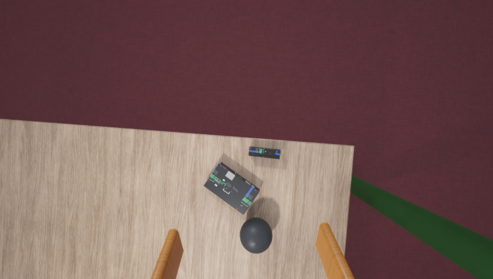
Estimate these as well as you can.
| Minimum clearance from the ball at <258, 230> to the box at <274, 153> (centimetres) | 11 |
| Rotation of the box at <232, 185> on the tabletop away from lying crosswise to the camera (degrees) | 34 |
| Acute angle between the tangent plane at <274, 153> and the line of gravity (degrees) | 90 |
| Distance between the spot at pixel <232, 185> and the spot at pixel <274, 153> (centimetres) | 10 |
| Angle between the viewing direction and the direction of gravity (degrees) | 7 |
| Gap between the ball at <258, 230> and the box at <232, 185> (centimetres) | 1 |
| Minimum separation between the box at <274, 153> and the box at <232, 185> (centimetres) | 4 |
